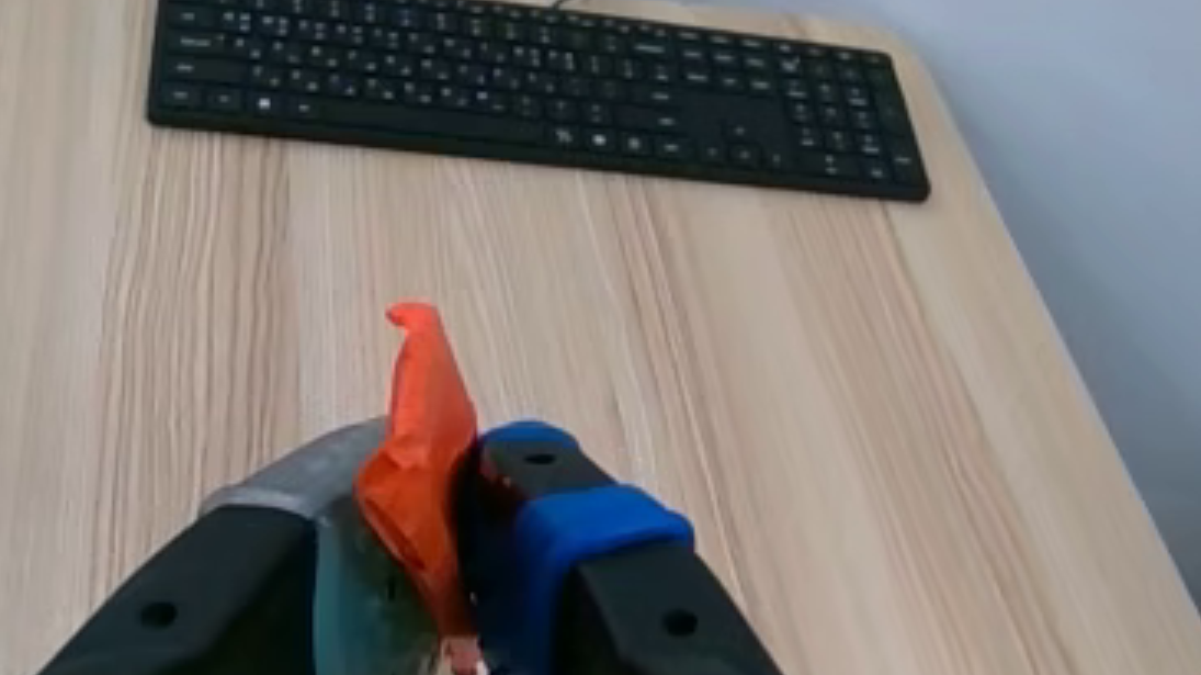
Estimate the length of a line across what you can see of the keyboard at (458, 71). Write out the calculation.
True size ≈ 41.6 cm
Endpoints: (152, 40), (912, 117)
Size in the image = √((912 - 152)² + (117 - 40)²) = 764 px
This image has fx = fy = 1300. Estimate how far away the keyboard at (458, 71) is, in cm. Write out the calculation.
Distance = focal length × true size / size in the image = 1300 × 41.6 / 764 = 70.8 cm
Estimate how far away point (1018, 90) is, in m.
0.790
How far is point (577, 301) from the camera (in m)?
0.612
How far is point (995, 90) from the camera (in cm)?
79.7
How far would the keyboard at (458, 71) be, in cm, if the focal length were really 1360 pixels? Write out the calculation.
Distance = focal length × true size / size in the image = 1360 × 41.6 / 764 = 74.1 cm
